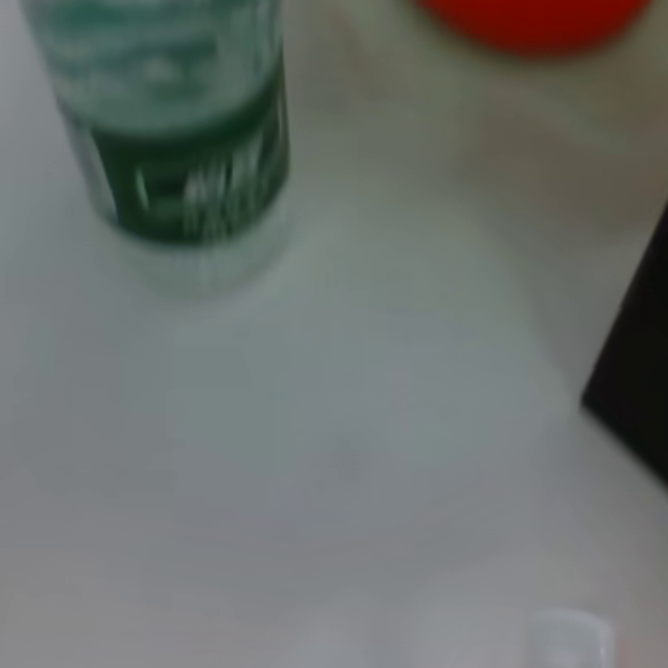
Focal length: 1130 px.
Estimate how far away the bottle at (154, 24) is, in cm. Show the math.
Real size: about 5.7 cm
Opposite edges: (30, 32), (279, 17)
Apparent size = sqrt((279 - 30)^2 + (32 - 17)^2) = 249 px
Distance = focal length * real size / apparent size = 1130 * 5.7 / 249 = 25.9 cm
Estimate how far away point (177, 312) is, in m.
0.33
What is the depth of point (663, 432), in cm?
28.5
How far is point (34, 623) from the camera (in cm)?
29.0
